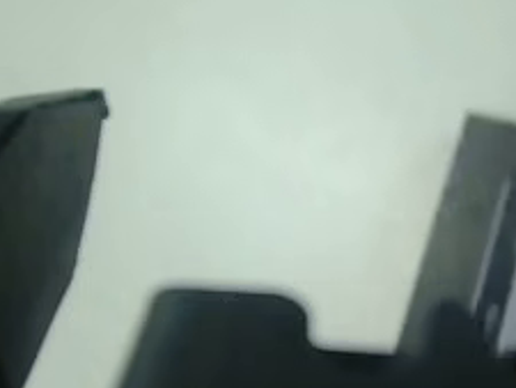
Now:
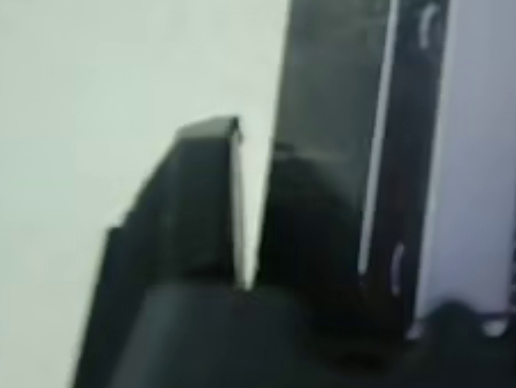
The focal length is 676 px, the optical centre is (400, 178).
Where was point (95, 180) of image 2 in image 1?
[333, 53]
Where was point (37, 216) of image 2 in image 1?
[290, 87]
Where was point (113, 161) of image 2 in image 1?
[345, 36]
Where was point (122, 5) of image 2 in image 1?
out of view
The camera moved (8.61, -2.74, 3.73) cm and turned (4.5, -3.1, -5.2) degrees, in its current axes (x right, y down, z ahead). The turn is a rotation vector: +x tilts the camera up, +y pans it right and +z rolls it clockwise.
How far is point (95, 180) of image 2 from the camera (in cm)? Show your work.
Same point in image 1: (333, 53)
Lens distortion: small
Without the rotation = (333, 53) rotated by (-4.5, 3.1, 5.2) degrees = (379, 104)
Parallax in x = 379 − 95 = 284 px
Pixels from centre = 379 − 400 = -21 px
Depth = (focal length × move right − pixels from centre × move ahead) ÷ parallax = (676 × 8.61 − (-21) × 3.73) ÷ 284 = (5820.36 − (-78.33)) ÷ 284 = 5898.69 ÷ 284 = 20.8 cm
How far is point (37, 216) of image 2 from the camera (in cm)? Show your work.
Same point in image 1: (290, 87)
Lens distortion: small
Without the rotation = (290, 87) rotated by (-4.5, 3.1, 5.2) degrees = (334, 133)
Parallax in x = 334 − 37 = 297 px
Pixels from centre = 334 − 400 = -66 px
Depth = (focal length × move right − pixels from centre × move ahead) ÷ parallax = (676 × 8.61 − (-66) × 3.73) ÷ 297 = (5820.36 − (-246.18)) ÷ 297 = 6066.54 ÷ 297 = 20.4 cm
